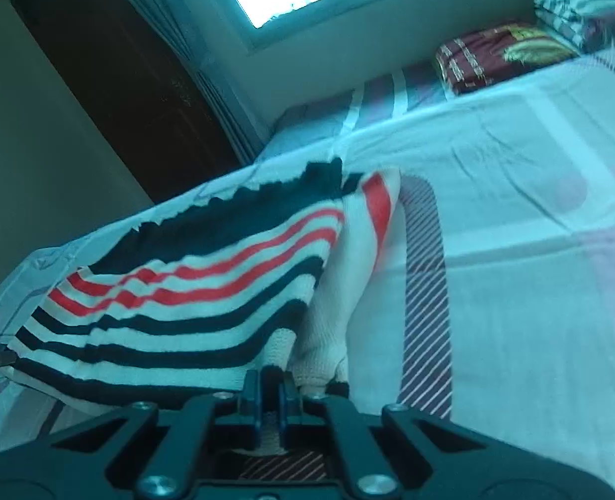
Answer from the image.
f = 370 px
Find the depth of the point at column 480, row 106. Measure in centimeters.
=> 34.9 cm.
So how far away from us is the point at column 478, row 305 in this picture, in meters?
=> 0.185 m.
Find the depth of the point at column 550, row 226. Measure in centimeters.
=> 19.6 cm.
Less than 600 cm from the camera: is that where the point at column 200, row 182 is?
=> Yes.
